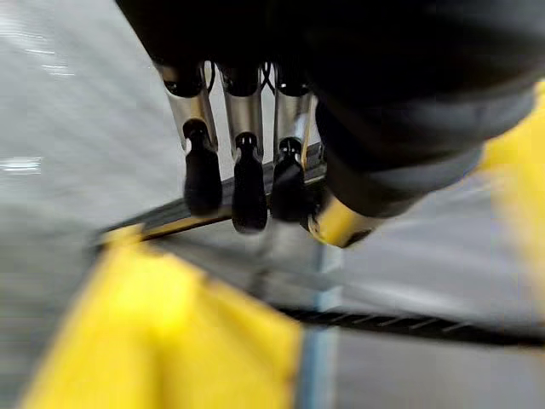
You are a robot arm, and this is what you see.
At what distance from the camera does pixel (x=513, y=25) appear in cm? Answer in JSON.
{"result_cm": 3.6}

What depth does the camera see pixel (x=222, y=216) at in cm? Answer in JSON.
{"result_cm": 23.8}

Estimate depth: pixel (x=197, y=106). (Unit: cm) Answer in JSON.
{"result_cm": 9.1}

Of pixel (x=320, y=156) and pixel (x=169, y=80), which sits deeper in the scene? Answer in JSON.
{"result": "pixel (x=320, y=156)"}

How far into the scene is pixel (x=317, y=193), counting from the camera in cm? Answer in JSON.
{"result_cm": 11.5}

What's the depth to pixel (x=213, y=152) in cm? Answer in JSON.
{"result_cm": 9.2}

